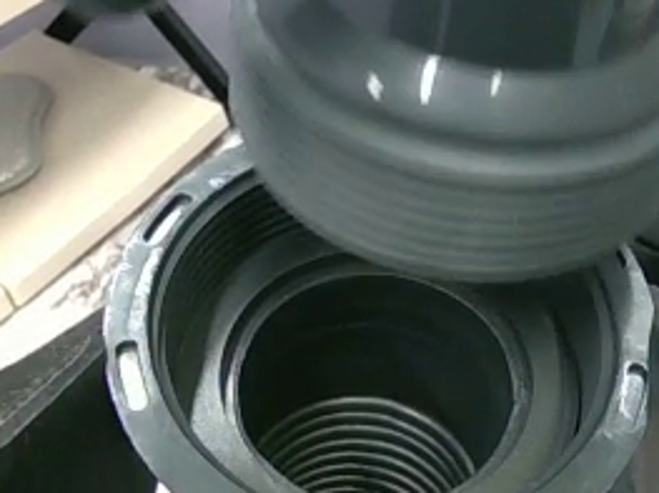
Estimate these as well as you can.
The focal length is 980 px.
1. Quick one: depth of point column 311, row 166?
3.9 inches
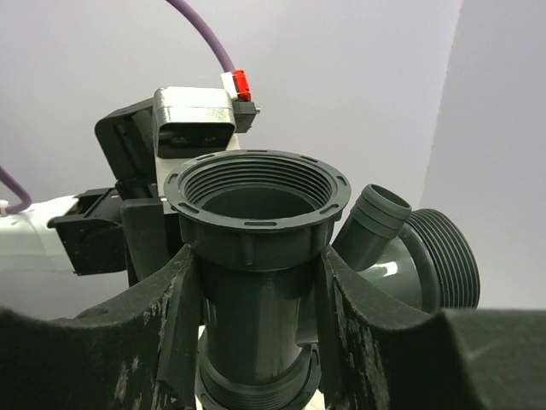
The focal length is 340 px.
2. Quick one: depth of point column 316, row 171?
5.5 inches
